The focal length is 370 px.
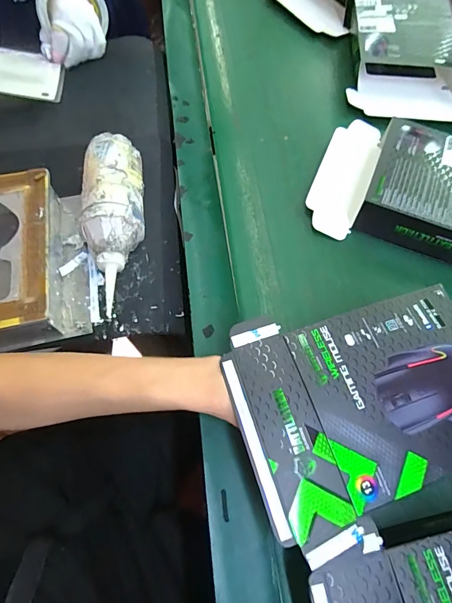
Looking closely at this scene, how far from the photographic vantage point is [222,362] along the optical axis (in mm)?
350

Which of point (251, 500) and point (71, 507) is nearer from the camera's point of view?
point (251, 500)

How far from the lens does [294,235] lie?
0.465 metres

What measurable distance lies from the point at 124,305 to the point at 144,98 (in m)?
0.353

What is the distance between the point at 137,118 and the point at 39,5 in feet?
0.720

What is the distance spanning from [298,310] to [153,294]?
6.87 inches

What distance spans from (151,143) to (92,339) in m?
0.296

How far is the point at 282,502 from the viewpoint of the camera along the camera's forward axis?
0.305 meters

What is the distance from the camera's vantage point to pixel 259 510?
34.9 centimetres

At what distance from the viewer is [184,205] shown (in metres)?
0.481

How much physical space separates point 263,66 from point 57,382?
23.92 inches

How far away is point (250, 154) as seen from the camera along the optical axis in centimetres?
51.5

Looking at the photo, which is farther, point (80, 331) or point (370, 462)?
point (80, 331)

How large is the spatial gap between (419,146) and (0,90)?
58.4cm

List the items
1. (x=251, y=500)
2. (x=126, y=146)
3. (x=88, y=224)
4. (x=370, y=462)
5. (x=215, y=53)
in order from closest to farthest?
(x=370, y=462) → (x=251, y=500) → (x=88, y=224) → (x=126, y=146) → (x=215, y=53)

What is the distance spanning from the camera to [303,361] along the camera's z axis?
0.348 metres

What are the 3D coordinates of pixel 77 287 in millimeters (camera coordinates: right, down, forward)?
(-178, -18, 453)

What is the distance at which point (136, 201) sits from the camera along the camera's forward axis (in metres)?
0.445

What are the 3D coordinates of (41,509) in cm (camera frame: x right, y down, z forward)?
(-19.9, 22.3, 42.9)

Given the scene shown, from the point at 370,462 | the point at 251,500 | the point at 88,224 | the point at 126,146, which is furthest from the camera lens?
the point at 126,146

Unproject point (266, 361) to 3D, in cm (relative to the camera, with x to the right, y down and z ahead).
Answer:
(3.8, 5.5, 34.8)

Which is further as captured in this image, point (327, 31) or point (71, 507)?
point (327, 31)

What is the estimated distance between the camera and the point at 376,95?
55.9cm
